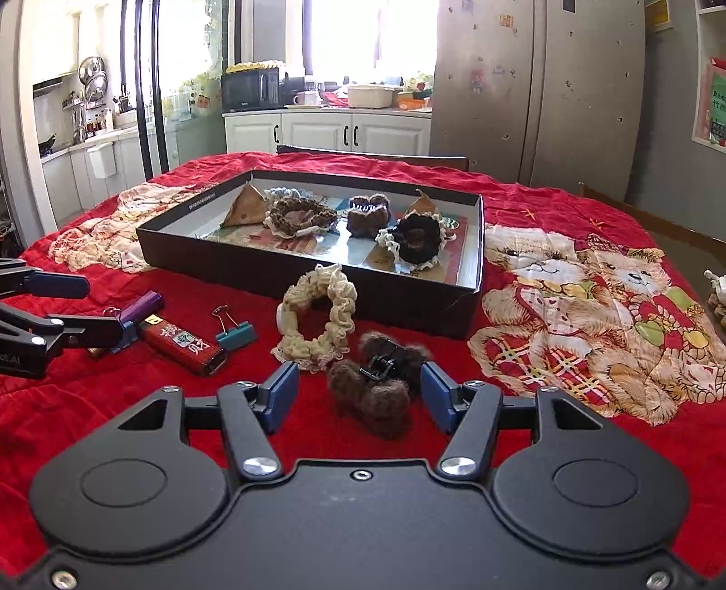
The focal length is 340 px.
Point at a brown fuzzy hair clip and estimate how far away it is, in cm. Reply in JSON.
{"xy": [376, 394], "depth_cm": 15.7}
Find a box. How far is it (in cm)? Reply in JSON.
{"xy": [185, 240], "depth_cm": 26.4}
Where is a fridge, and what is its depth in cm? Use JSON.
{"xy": [538, 95], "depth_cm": 105.5}
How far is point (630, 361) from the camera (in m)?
0.20
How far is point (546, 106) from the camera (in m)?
1.07
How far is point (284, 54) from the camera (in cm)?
192.9
